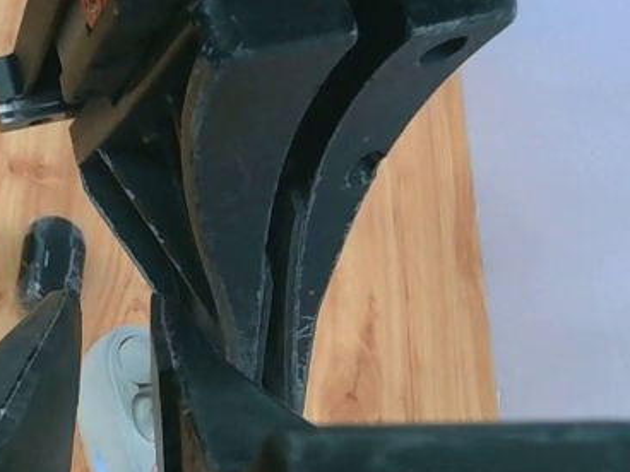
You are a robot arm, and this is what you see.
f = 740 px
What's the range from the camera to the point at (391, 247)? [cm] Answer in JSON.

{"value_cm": 64.9}

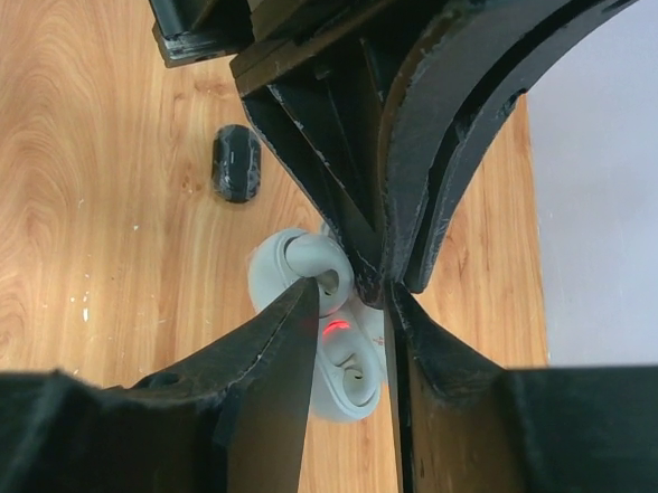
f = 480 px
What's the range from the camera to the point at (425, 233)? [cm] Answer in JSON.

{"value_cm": 13.3}

